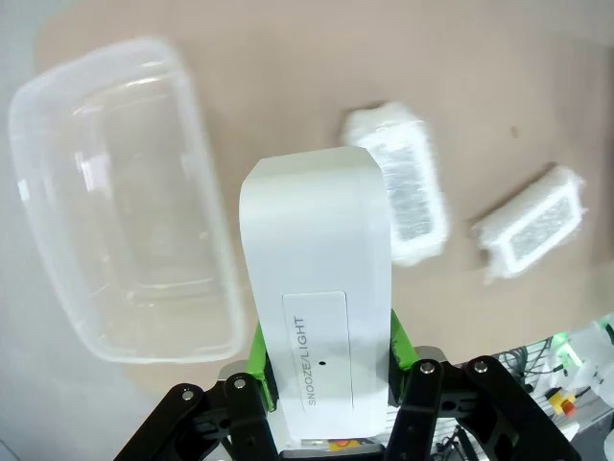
Q: Set the gripper width for the clock at (317, 279): how wide is it, in meters? No need to be exact.
A: 0.04 meters
Q: Which of the clock at (317, 279) or the tub at (38, 222) is the shorter distance from the camera?
A: the clock
